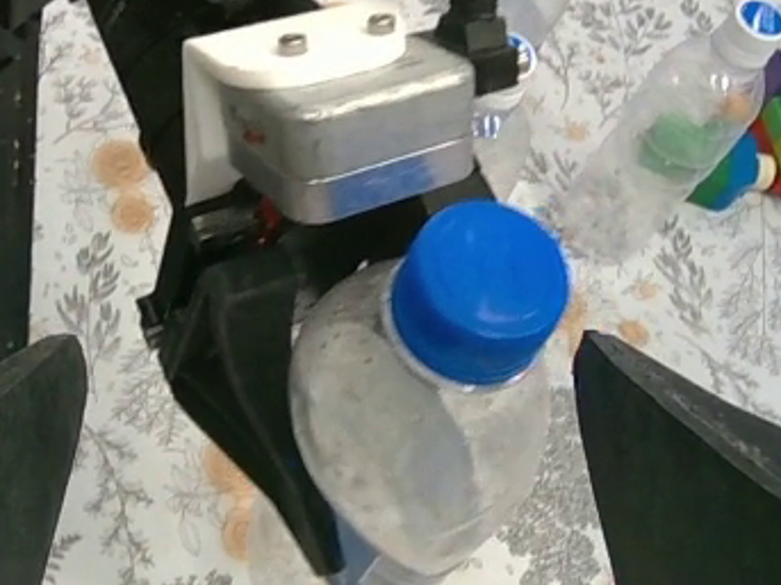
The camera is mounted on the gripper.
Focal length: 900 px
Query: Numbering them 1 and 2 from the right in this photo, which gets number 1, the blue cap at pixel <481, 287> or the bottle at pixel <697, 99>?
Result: The bottle
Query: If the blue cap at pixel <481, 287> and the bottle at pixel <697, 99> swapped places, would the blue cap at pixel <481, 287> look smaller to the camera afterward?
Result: Yes
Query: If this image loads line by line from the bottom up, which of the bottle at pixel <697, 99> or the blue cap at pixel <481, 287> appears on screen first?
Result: The blue cap
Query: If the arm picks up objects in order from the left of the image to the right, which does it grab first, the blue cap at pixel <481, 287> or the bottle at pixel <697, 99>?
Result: The blue cap
